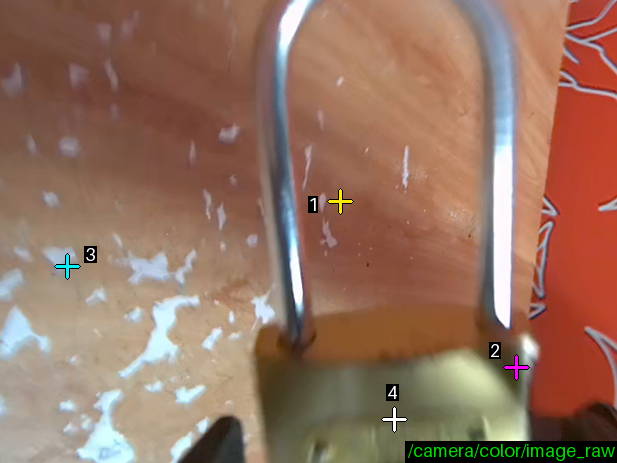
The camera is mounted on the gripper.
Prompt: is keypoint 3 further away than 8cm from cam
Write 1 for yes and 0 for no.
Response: 1

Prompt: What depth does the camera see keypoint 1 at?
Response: 28.6cm.

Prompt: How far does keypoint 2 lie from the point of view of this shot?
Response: 9.2cm.

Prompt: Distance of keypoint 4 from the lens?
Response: 9.9cm.

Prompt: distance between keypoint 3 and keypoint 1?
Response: 14.6cm.

